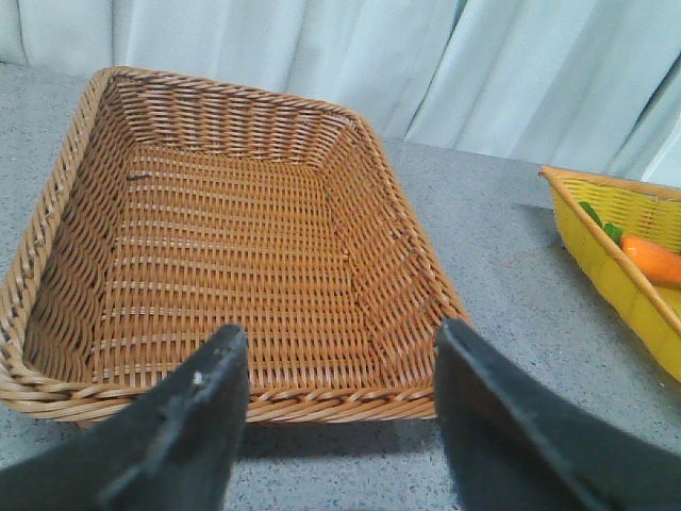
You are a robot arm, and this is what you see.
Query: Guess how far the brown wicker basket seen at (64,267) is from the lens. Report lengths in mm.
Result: About 286 millimeters.
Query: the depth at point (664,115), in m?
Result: About 0.741 meters.
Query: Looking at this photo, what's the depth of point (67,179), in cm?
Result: About 31.4 centimeters.
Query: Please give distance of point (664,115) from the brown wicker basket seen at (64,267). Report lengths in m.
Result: About 0.776 meters.
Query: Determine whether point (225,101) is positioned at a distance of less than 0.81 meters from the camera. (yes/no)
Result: Yes.
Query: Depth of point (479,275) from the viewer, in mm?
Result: About 483 millimeters.
